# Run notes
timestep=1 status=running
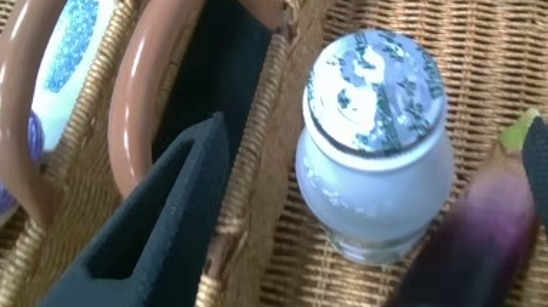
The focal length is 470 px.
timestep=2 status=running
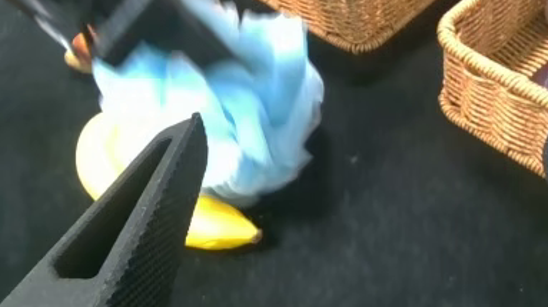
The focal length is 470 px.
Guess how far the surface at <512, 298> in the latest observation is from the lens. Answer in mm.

Measured from the camera, the surface at <512, 298> in the latest observation is 239mm away.

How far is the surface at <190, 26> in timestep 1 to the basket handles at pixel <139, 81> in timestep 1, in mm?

The distance separating the surface at <190, 26> in timestep 1 and the basket handles at pixel <139, 81> in timestep 1 is roughly 165mm.

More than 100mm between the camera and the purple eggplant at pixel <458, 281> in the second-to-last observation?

Yes.

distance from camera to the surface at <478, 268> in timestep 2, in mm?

The surface at <478, 268> in timestep 2 sits 254mm from the camera.

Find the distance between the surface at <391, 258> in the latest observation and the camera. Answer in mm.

The camera is separated from the surface at <391, 258> in the latest observation by 275mm.

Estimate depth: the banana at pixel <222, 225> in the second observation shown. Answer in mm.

The estimated depth of the banana at pixel <222, 225> in the second observation shown from the camera is 299mm.

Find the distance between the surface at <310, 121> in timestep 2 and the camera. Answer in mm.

The distance from the camera to the surface at <310, 121> in timestep 2 is 304mm.

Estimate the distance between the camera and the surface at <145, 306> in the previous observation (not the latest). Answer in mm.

The camera sees the surface at <145, 306> in the previous observation (not the latest) at a depth of 87mm.

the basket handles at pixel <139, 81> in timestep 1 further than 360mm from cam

No.

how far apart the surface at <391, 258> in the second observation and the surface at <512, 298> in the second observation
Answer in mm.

The direct distance between the surface at <391, 258> in the second observation and the surface at <512, 298> in the second observation works out to 72mm.

